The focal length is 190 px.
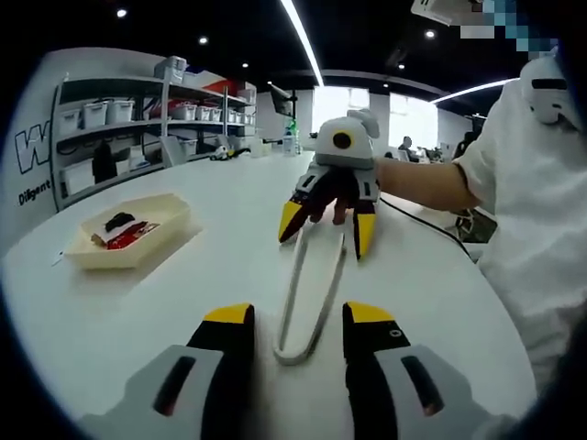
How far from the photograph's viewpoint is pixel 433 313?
0.366 ft

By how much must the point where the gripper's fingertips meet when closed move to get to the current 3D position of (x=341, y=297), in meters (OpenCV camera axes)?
(0.037, 0.010, 0.015)

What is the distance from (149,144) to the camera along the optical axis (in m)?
1.991

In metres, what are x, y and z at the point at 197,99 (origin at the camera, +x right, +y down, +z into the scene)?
(-1.822, -2.187, 2.690)

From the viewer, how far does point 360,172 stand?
9.64 inches

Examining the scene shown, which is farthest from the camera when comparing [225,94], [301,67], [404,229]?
[301,67]

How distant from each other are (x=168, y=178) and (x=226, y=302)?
28.02 inches

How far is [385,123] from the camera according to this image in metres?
4.779

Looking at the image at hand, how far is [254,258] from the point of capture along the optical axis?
185 millimetres

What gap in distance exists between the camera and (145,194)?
0.412 metres

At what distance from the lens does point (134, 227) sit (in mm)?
194

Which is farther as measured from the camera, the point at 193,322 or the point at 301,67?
the point at 301,67

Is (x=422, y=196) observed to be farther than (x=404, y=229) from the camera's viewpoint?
Yes

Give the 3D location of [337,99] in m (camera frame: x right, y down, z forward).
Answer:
(1.179, -3.489, 4.779)

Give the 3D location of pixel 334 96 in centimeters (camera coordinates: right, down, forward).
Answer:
(107.4, -357.5, 476.6)

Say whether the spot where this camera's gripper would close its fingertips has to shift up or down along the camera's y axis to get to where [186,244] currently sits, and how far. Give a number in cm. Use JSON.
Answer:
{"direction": "up", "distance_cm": 2.1}

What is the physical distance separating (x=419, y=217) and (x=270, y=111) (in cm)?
537.3

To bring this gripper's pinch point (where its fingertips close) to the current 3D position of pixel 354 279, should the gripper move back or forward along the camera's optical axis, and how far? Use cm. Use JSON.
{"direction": "forward", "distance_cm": 3.5}

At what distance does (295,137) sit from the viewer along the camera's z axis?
1.185m

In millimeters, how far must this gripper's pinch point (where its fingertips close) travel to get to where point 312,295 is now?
24

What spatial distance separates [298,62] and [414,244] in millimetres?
5030

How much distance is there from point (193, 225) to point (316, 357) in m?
0.232

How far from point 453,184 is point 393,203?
0.438 feet

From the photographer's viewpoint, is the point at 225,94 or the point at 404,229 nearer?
the point at 404,229

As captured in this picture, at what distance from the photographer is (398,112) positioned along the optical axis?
454.7 cm

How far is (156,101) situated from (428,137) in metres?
6.705

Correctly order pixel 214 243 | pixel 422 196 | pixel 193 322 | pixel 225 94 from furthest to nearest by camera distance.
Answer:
pixel 225 94 > pixel 422 196 > pixel 214 243 > pixel 193 322
